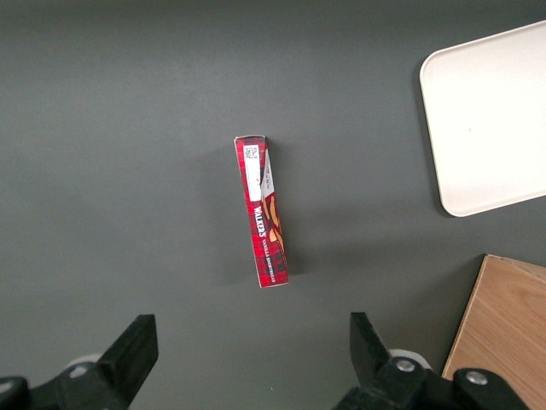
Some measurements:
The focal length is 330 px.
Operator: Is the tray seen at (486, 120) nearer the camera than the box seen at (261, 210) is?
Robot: Nope
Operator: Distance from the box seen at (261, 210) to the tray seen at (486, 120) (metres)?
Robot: It's about 0.389 metres.
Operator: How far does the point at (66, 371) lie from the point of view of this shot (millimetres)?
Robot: I'd estimate 103 millimetres.
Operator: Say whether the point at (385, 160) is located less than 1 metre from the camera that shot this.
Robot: Yep
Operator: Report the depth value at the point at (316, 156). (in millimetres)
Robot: 532 millimetres or so.
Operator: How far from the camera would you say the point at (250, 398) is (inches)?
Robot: It's roughly 24.3 inches from the lens.
